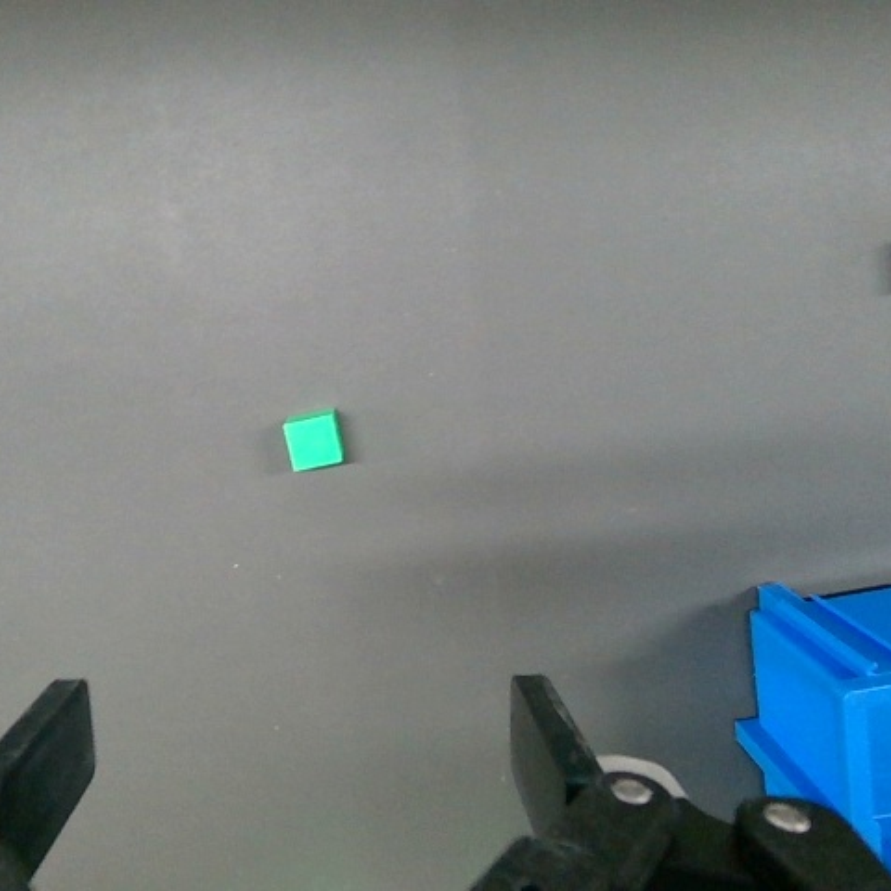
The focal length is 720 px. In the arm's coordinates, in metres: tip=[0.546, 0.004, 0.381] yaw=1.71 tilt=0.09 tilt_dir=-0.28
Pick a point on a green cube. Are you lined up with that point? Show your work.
Green cube: at (316, 440)
Where the gripper would land: (354, 448)
Gap right in the picture ≈ -0.027 m
Gap up in the picture ≈ 0.011 m
Picture right, in the arm's axes = (cos(yaw), sin(yaw)) = (cos(1.71), sin(1.71)) = (-0.139, 0.990)
Picture up, in the arm's axes = (-sin(yaw), cos(yaw)) = (-0.990, -0.139)
Move = gap right × picture right + gap up × picture up = -0.027 × (-0.139, 0.990) + 0.011 × (-0.990, -0.139) = (-0.007, -0.028) m
New position = tip + move = (0.546, 0.004) + (-0.007, -0.028) = (0.539, -0.024) m
Distance to move = √((-0.007)² + (-0.028)²) = 0.029 m
Lined up (within 0.02 m)? 0.029 ≥ 0.02, so no
